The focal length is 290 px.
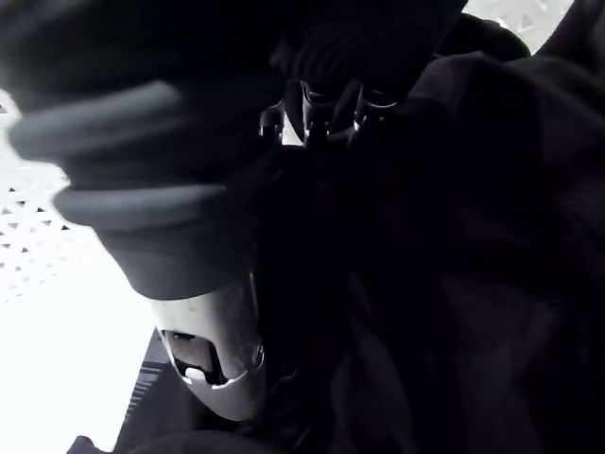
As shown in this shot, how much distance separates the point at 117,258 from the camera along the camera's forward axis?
0.07 meters

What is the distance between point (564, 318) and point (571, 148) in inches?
2.45

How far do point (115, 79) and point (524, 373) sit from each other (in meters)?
0.12

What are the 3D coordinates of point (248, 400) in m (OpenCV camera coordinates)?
(-0.014, 0.049, 0.086)

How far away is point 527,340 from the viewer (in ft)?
0.31

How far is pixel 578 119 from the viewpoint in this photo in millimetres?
103

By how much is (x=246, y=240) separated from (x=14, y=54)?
4.8cm

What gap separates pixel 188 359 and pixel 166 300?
19 millimetres

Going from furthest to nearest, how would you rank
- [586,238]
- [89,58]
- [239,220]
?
[586,238] → [239,220] → [89,58]

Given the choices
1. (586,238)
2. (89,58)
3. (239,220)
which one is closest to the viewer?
(89,58)

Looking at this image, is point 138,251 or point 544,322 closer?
point 138,251

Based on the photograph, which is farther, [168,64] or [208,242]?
[208,242]

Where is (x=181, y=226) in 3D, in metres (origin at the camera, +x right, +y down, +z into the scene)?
(-0.025, -0.003, 0.062)

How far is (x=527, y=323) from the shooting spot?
0.10 meters

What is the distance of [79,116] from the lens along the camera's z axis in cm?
4.2

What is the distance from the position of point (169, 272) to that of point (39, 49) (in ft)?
0.16

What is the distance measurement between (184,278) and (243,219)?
0.073ft

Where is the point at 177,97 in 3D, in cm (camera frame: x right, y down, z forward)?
(-1.6, -1.9, 3.9)

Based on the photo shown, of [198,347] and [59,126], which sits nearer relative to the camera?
[59,126]

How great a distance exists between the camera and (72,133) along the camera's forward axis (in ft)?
0.15

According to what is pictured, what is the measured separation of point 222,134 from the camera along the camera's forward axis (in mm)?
47

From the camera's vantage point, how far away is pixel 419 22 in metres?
0.06

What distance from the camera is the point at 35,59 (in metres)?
0.04
